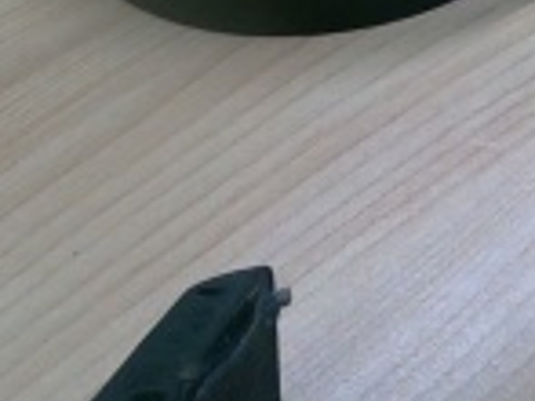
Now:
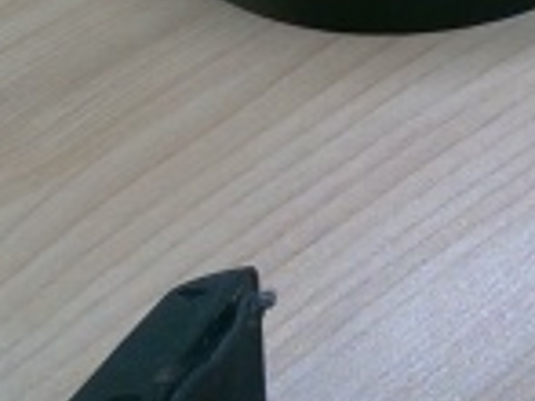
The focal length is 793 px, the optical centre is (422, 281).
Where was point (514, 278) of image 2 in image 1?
[412, 272]
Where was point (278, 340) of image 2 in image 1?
hidden
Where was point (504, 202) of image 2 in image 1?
[404, 197]
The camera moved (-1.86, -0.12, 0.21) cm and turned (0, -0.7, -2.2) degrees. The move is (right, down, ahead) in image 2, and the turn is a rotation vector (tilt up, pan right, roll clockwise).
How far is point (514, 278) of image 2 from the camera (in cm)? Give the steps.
Same point in image 1: (412, 272)
Lens distortion: small
Without the rotation = (412, 272) rotated by (0, 0.7, 2.2) degrees = (422, 272)
Disparity in x = 422 − 514 = -92 px
Pixels from centre = 422 − 422 = 0 px
Depth = (focal length × move right − pixels from centre × move ahead) ÷ disparity = (793 × (-1.86) − 0 × 0.21) ÷ (-92) = (-1474.98 − 0) ÷ (-92) = -1474.98 ÷ (-92) = 16.0 cm
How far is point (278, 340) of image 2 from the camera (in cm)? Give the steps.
Same point in image 1: hidden, so can't triangulate
Estimated depth ≈ 15.2 cm
